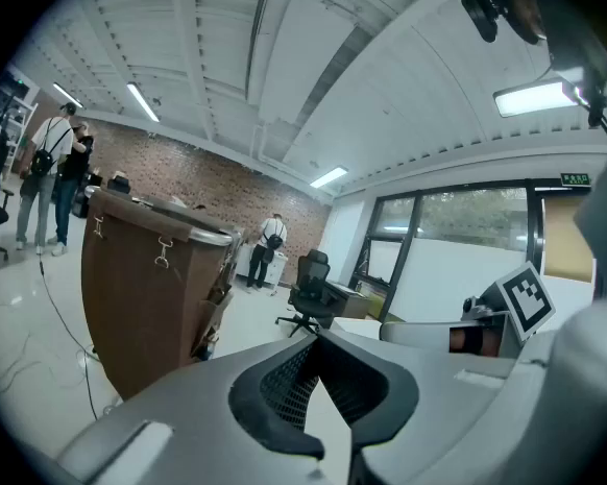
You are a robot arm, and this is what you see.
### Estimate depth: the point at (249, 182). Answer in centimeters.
342.7 cm

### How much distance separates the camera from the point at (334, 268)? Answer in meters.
3.154 m

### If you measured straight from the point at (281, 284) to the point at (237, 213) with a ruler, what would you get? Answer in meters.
1.934 m

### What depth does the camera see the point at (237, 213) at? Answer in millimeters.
3372 mm

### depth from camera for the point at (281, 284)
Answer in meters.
3.680 m

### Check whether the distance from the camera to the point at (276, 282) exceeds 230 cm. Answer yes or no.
yes

